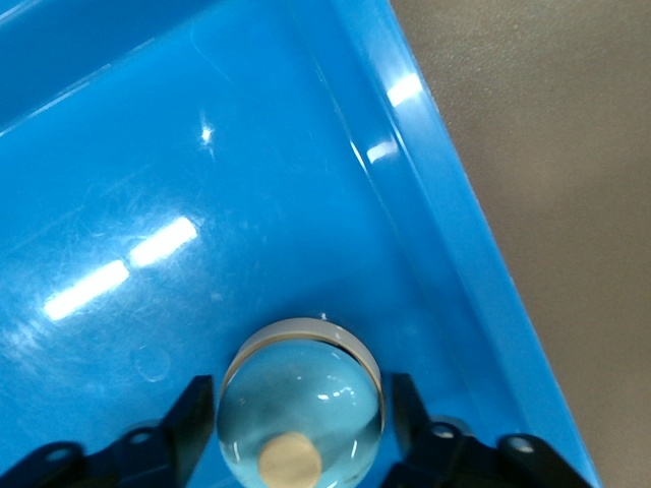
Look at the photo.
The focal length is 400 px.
How far does the blue bell lie from the point of view of this shot (cm)? Reply in plain English. In this image, the depth of the blue bell is roughly 12.3 cm.
Tell me how far into the scene pixel (456, 467) sits, measured from the camera. [cm] Reply in plain English. The depth of pixel (456, 467) is 9.7 cm.
Determine whether pixel (580, 147) is positioned at a distance of less than 6.2 cm from the camera. (Y/N) N.
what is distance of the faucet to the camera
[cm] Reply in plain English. This image doesn't seem to have a faucet in it.
Estimate depth: the tray at pixel (463, 254). [cm] Reply in plain English. Judging by eye, the tray at pixel (463, 254) is 12.2 cm from the camera.
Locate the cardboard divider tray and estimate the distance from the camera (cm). I don't see any cardboard divider tray in this image.
